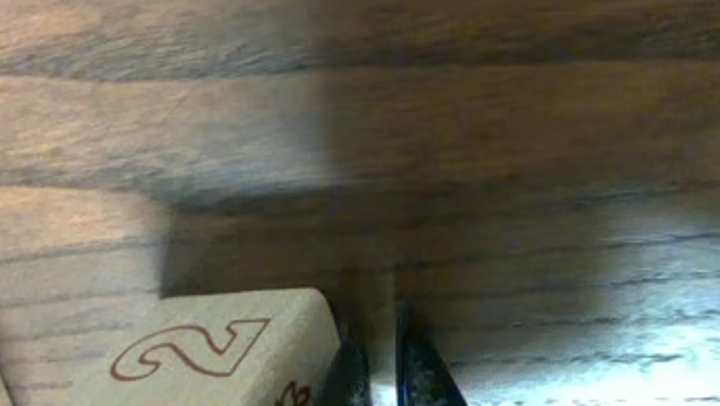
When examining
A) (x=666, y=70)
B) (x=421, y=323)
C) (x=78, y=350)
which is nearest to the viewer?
(x=666, y=70)

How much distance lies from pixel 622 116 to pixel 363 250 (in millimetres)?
38

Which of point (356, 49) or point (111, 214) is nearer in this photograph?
point (356, 49)

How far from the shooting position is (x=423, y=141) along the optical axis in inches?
3.36

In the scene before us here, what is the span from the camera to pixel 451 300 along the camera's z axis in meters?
0.09

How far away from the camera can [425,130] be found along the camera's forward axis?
0.278 feet

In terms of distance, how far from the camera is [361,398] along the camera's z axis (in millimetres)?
87

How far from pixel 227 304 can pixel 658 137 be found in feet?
0.20

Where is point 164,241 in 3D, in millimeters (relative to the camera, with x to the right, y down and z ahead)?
(-29, 6, 104)

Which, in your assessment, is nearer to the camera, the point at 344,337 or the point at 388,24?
the point at 388,24

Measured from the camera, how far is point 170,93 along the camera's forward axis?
9.3cm

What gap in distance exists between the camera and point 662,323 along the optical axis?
86 mm

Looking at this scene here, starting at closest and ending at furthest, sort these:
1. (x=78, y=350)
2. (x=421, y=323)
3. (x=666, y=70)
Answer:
1. (x=666, y=70)
2. (x=421, y=323)
3. (x=78, y=350)

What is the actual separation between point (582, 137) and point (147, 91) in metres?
0.06

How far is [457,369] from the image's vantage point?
97 millimetres

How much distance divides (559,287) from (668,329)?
0.56 inches

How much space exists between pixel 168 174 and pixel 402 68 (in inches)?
1.53

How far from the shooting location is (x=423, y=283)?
3.68 inches

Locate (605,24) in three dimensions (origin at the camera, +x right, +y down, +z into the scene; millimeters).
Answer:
(27, -20, 73)

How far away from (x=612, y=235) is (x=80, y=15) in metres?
0.08

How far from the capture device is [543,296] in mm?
89

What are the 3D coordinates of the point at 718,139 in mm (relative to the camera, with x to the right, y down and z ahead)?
(40, -7, 75)
